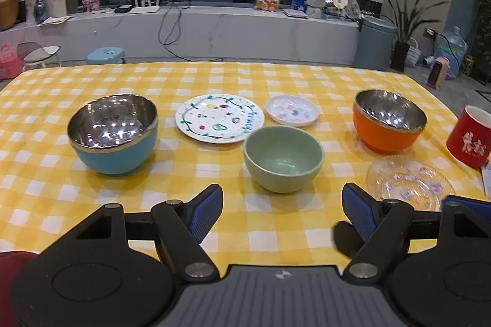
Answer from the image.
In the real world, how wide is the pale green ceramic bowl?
about 9.9 cm
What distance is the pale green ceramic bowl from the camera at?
about 39.0 cm
